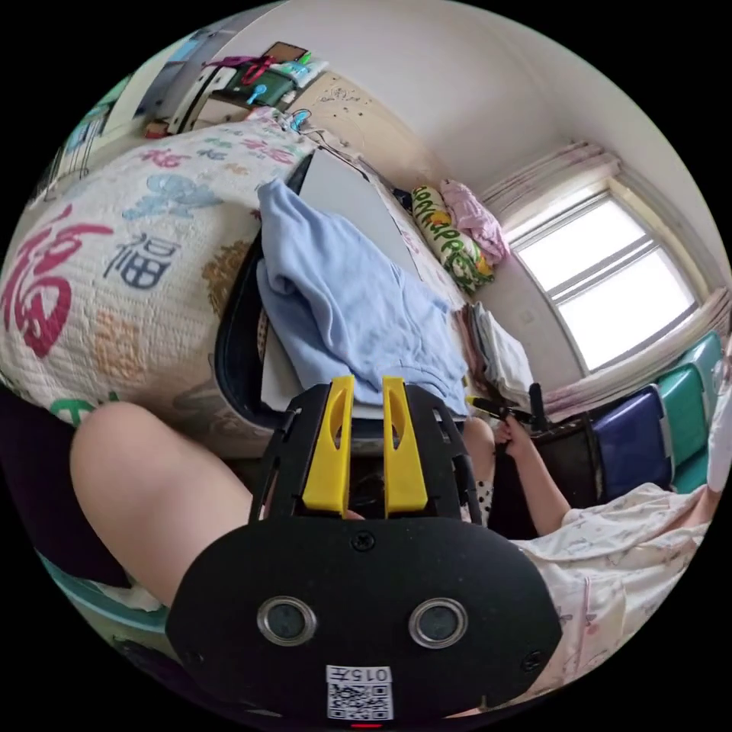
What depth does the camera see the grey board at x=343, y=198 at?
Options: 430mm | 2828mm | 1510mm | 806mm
806mm
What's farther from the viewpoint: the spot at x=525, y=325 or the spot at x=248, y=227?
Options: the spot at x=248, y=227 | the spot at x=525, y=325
the spot at x=525, y=325
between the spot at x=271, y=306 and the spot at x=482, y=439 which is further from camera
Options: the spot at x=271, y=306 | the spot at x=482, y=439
the spot at x=482, y=439
